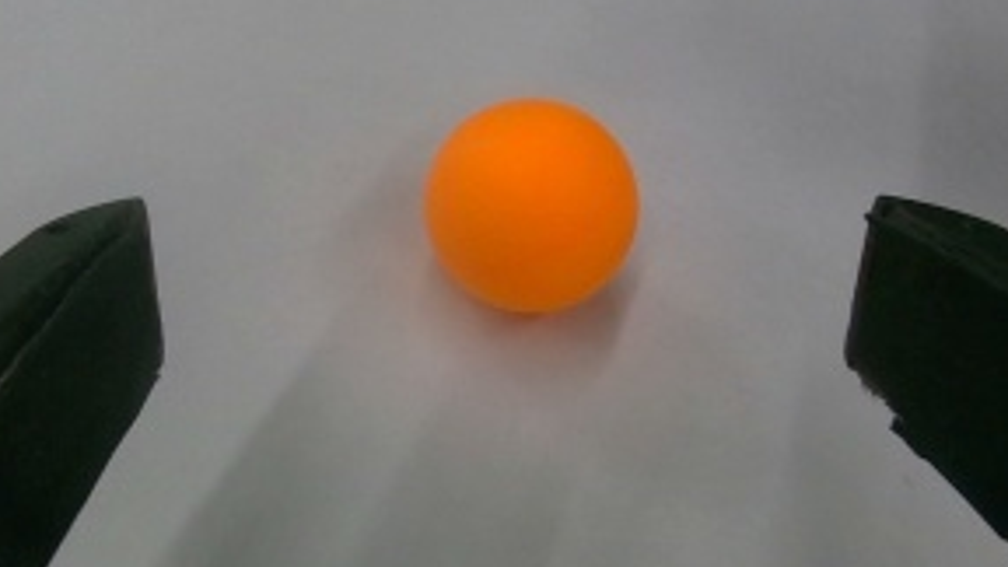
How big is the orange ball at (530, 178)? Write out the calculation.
True size ≈ 3.8 cm
Edges: (530, 99), (530, 313)
Size in pixels = 313 - 99 = 214 px
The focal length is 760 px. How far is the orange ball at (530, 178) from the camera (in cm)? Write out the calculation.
Depth = focal length · true size / size in pixels = 760 · 3.8 / 214 = 13.5 cm
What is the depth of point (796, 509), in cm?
13.2
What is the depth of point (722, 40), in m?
0.229
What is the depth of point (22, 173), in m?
0.163
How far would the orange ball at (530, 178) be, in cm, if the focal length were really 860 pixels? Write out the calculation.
Depth = focal length · true size / size in pixels = 860 · 3.8 / 214 = 15.3 cm
